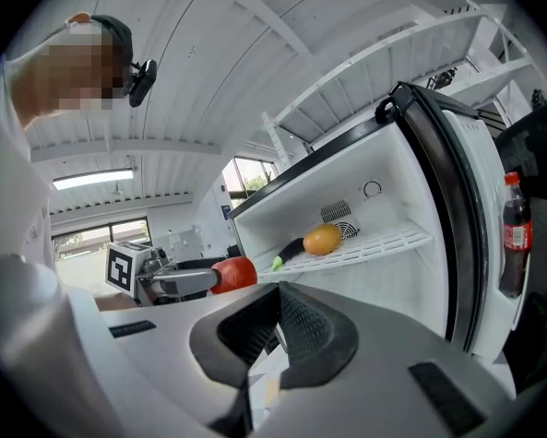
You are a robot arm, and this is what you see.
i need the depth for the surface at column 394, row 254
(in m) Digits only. 0.289
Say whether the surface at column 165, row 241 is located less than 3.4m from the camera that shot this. Yes
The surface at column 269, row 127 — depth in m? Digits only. 0.856
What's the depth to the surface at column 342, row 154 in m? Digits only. 0.170
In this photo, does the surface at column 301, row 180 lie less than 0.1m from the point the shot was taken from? No
